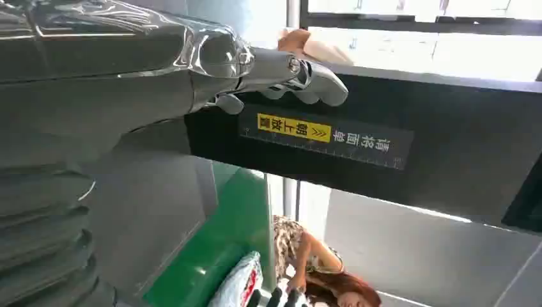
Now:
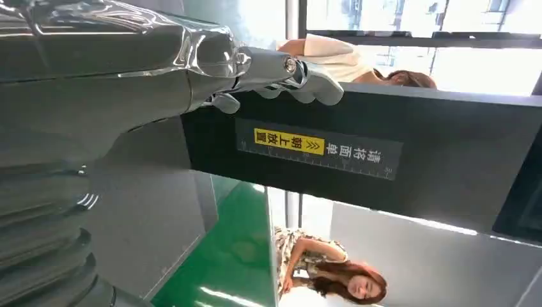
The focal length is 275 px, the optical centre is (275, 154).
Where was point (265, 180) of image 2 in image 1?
[269, 168]
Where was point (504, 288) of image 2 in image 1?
[494, 273]
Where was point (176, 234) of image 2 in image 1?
[175, 221]
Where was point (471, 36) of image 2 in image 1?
[475, 22]
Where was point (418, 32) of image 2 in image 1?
[422, 16]
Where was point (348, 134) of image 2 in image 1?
[355, 121]
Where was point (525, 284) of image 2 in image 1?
[514, 269]
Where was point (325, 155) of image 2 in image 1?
[331, 143]
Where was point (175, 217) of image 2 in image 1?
[175, 204]
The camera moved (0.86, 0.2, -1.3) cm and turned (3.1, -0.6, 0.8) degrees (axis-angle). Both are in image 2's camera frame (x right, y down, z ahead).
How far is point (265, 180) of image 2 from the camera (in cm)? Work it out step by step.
Match in image 1: (269, 168)
Lens distortion: small
Corrected for the turn = (269, 168) rotated by (-3.1, 0.6, -0.8) degrees = (272, 183)
Parallax in x = 272 - 265 = 7 px, too small to triangulate
Depth by eye ~ 39.5 cm
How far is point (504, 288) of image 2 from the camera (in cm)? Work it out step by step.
Match in image 1: (494, 273)
Lens distortion: small
Corrected for the turn = (494, 273) rotated by (-3.1, 0.6, -0.8) degrees = (506, 289)
Parallax in x = 506 - 504 = 2 px, too small to triangulate
Depth by eye ~ 244.2 cm
